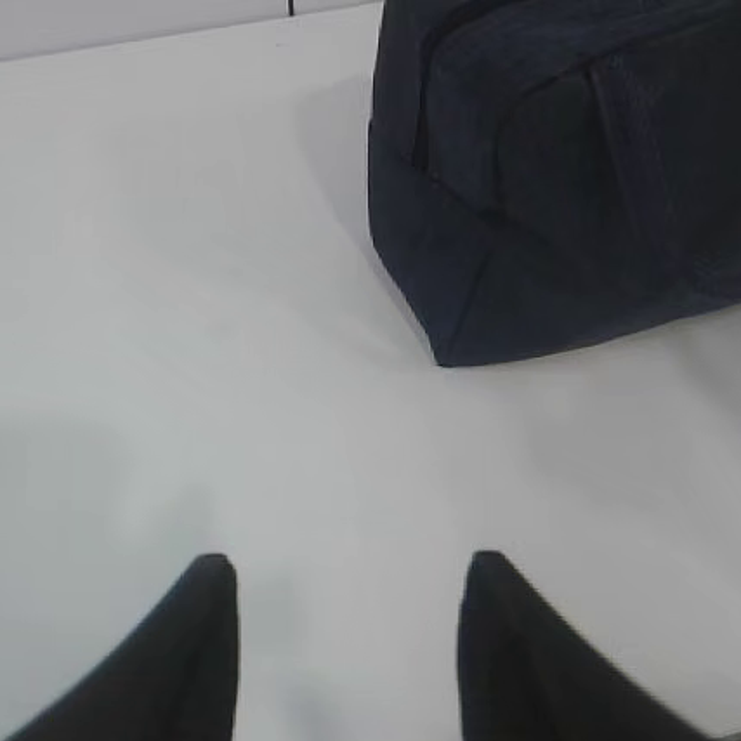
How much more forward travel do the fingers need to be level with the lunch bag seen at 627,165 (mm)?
approximately 227mm

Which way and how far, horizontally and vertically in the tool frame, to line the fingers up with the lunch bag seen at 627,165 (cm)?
10.6cm right; 3.5cm up

